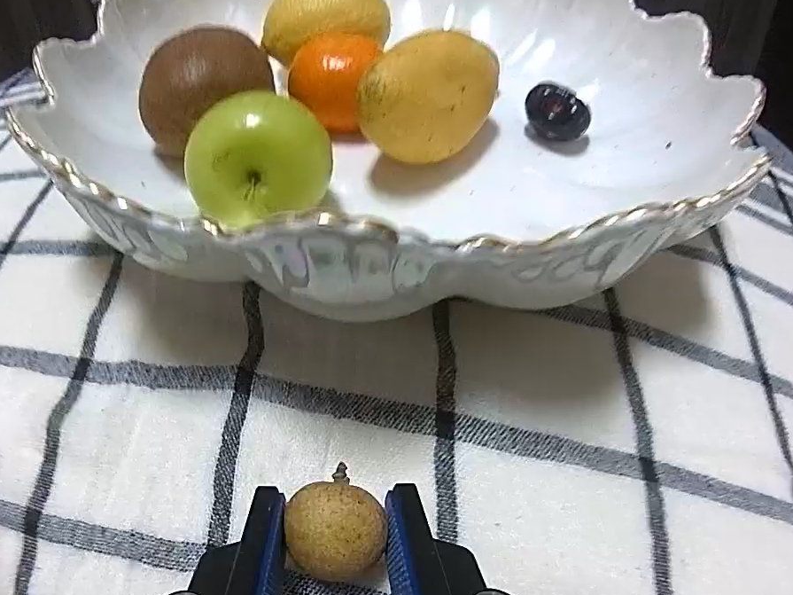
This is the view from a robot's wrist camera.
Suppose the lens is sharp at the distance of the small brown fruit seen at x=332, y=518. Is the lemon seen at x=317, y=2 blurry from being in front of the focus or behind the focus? Behind the focus
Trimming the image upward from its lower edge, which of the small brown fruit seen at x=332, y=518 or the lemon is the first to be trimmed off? The small brown fruit
